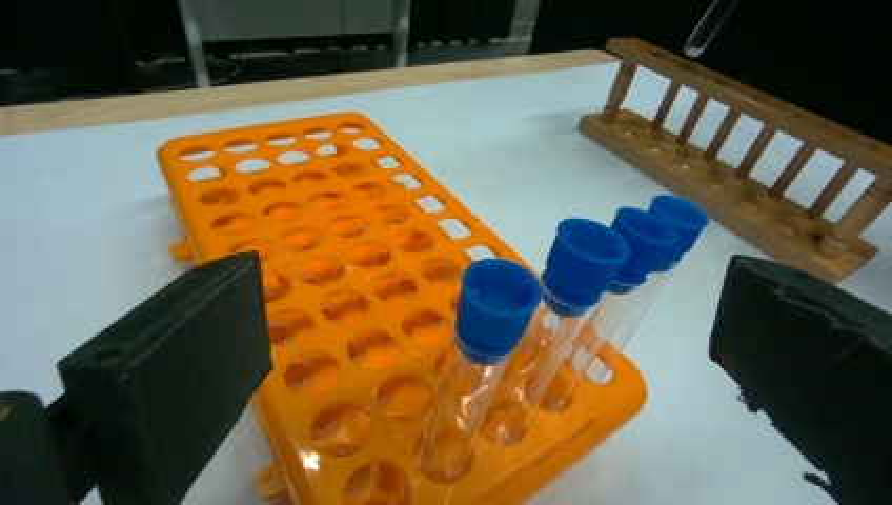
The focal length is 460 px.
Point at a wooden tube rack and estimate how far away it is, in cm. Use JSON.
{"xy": [815, 245], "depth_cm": 31.9}
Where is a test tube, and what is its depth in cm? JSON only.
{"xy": [592, 257], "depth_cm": 9.0}
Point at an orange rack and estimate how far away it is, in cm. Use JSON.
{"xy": [306, 190], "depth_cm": 23.1}
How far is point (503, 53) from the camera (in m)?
2.532
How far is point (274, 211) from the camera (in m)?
0.217
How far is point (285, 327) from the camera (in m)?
0.168
